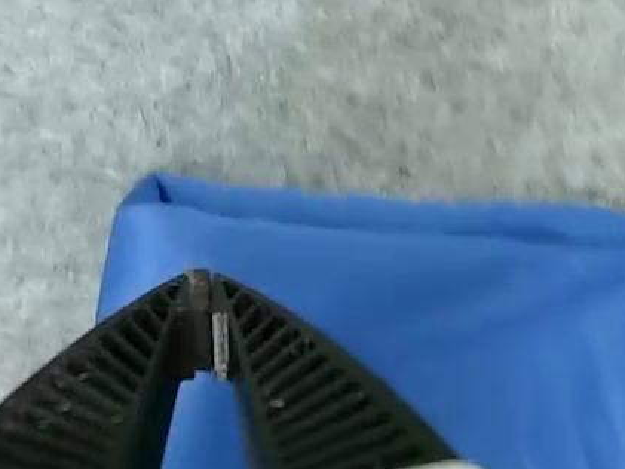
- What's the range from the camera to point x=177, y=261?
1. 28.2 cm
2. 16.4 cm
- 2
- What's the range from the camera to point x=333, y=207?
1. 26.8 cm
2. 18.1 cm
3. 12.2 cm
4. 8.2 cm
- 2
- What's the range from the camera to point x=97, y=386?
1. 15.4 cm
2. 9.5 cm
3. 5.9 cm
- 2
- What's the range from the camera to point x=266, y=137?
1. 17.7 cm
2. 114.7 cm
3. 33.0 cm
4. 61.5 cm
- 1
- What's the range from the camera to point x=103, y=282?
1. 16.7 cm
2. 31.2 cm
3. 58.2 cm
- 1
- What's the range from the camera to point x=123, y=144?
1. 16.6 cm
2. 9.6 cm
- 1
